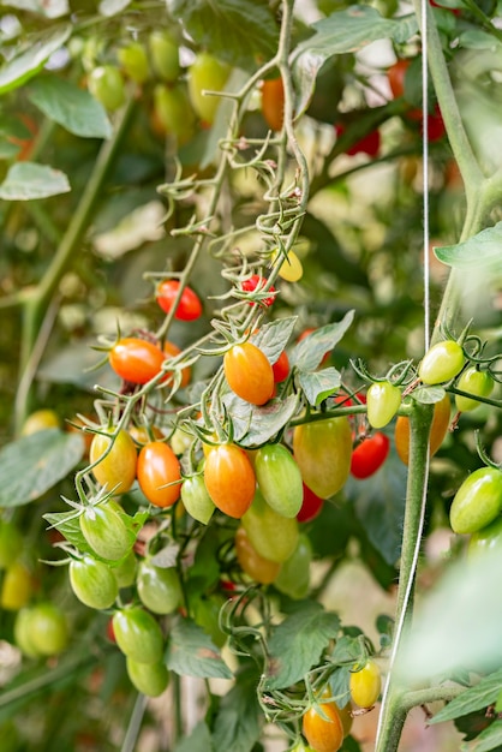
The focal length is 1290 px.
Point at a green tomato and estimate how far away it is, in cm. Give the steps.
Position in the image: (279, 479)
Edges: (267, 445), (292, 515)
Size in pixels = √((292 - 267)² + (515 - 445)²) = 74 px
True size ≈ 3.5 cm
Distance = focal length · true size / size in pixels = 1290 · 3.5 / 74 = 61.0 cm
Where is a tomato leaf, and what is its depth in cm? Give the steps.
Position in the image: (299, 644)
Edges: (267, 687), (323, 609)
Size in pixels = √((323 - 267)² + (687 - 609)²) = 96 px
True size ≈ 5.0 cm
Distance = focal length · true size / size in pixels = 1290 · 5.0 / 96 = 67.2 cm
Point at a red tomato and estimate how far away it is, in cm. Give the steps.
Position in the image: (159, 473)
Edges: (153, 441), (166, 506)
Size in pixels = √((166 - 153)² + (506 - 441)²) = 66 px
True size ≈ 3.2 cm
Distance = focal length · true size / size in pixels = 1290 · 3.2 / 66 = 62.5 cm
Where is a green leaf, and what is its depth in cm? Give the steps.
Position in the image: (342, 42)
Edges: (293, 72), (413, 15)
Size in pixels = √((413 - 293)² + (72 - 15)²) = 133 px
True size ≈ 7.3 cm
Distance = focal length · true size / size in pixels = 1290 · 7.3 / 133 = 70.8 cm
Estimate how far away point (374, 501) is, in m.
0.799
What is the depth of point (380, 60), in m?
0.923
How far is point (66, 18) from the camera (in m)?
0.877
